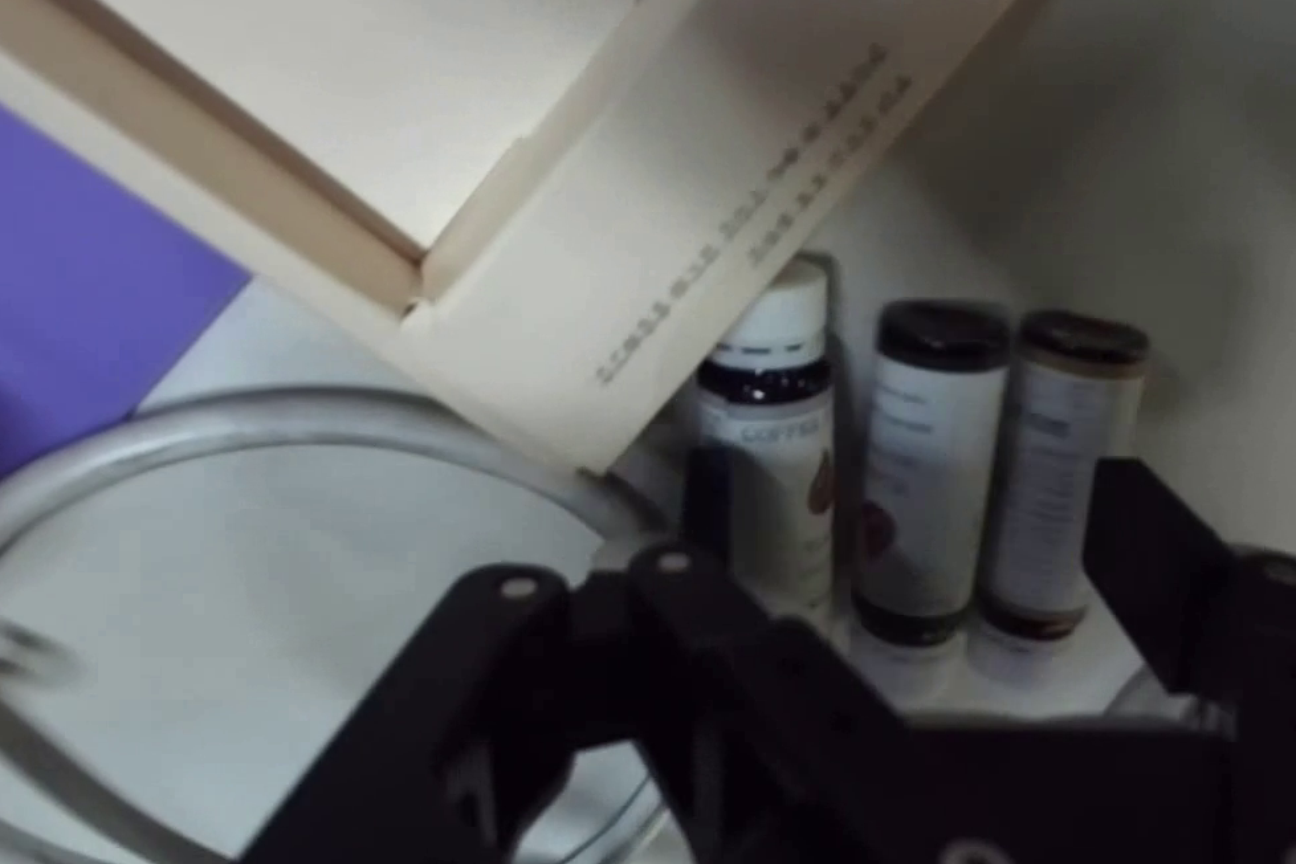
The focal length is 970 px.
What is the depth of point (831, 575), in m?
0.207
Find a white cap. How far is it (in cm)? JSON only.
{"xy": [778, 341], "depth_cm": 16.3}
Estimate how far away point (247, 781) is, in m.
0.185
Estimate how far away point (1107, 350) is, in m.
0.180
